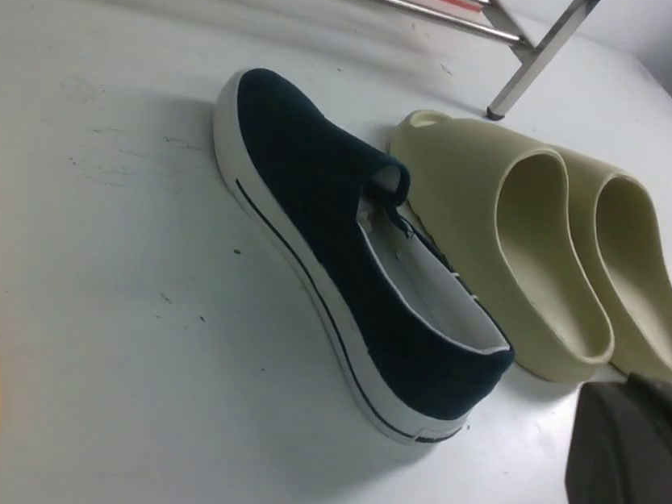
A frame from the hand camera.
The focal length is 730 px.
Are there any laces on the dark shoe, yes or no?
No

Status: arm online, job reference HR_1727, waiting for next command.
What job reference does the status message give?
HR_1727

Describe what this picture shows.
A dark navy slip-on shoe with a white sole sits on a pale, scuffed floor beside a pair of beige slides, with part of a metal rack behind them.

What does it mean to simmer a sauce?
Cook it gently just below boiling

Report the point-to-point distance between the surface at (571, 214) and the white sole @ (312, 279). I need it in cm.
About 22.2 cm.

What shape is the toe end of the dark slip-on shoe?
Rounded

